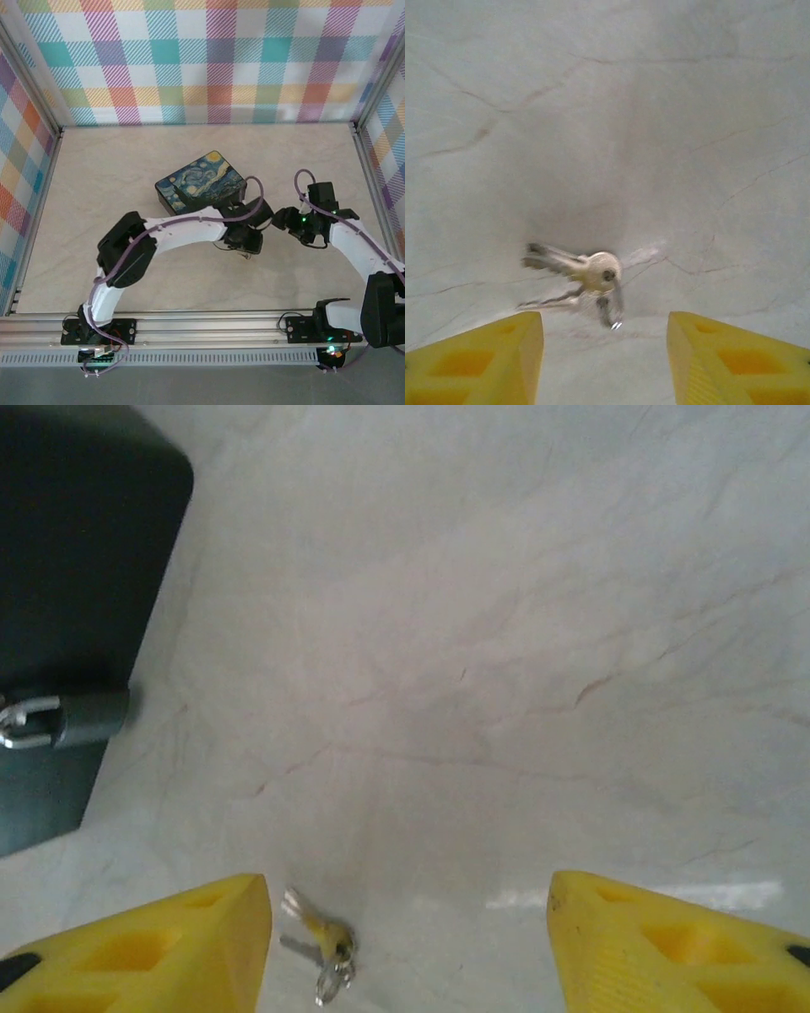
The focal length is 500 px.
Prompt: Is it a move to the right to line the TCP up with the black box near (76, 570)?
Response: no

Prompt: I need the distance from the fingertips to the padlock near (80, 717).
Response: about 193 mm

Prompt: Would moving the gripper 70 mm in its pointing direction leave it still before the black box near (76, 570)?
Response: yes

